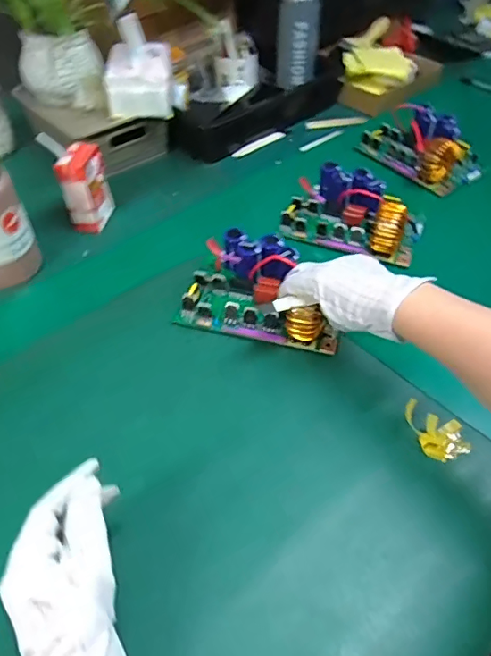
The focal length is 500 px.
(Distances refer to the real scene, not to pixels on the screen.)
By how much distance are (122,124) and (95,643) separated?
2.309ft

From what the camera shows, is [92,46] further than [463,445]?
Yes

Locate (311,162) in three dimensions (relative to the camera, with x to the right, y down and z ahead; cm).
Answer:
(11.3, -28.6, 85.4)

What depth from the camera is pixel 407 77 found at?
0.954m

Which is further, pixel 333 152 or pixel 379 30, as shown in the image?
pixel 379 30

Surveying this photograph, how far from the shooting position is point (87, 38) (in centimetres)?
77.2

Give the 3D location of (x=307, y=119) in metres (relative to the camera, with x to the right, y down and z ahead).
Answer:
(0.116, -0.390, 0.927)

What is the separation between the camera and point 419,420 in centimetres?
50.0

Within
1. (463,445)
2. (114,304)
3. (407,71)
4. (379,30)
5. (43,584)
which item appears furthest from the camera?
(379,30)

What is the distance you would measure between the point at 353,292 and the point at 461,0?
4.177ft

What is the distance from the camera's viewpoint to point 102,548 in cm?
33.7

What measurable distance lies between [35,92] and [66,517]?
727mm

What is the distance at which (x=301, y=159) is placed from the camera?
0.860 meters

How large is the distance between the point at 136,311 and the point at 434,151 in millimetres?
511

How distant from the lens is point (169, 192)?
80.7cm

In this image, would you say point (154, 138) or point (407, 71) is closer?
point (154, 138)

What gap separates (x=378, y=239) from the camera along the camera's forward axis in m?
0.659

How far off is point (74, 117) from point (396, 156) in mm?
540

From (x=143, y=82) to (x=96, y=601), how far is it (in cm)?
67.9

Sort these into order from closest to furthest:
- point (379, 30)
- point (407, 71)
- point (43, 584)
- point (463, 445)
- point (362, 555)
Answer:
point (43, 584), point (362, 555), point (463, 445), point (407, 71), point (379, 30)

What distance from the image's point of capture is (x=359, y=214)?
706 millimetres

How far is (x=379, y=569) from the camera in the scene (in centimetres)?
41.1

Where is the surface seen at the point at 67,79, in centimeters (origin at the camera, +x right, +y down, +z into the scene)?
(-27.8, -38.6, 77.3)
